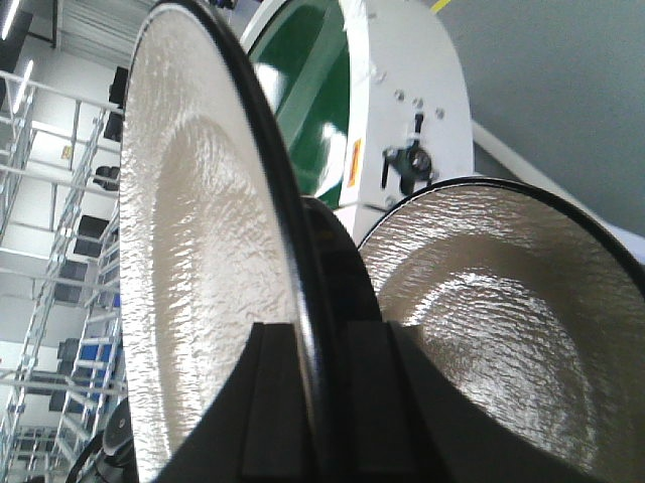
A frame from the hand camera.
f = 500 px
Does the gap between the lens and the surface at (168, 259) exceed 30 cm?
no
